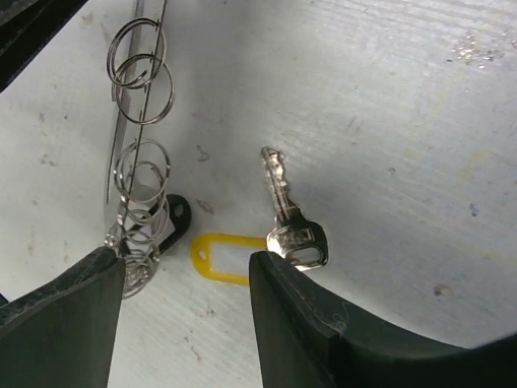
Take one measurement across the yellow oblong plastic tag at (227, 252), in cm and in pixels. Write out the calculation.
Actual span: about 2.4 cm
Edges: (224, 283), (229, 234)
Span in the image = sqrt((229 - 224)^2 + (283 - 234)^2) = 49 px
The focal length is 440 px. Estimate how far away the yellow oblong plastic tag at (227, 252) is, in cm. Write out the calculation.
Depth = focal length * actual span / span in the image = 440 * 2.4 / 49 = 21.6 cm
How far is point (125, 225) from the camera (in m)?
0.228
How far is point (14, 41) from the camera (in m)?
0.128
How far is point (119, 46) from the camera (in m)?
0.218
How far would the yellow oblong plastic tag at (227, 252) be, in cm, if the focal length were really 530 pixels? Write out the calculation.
Depth = focal length * actual span / span in the image = 530 * 2.4 / 49 = 26.0 cm
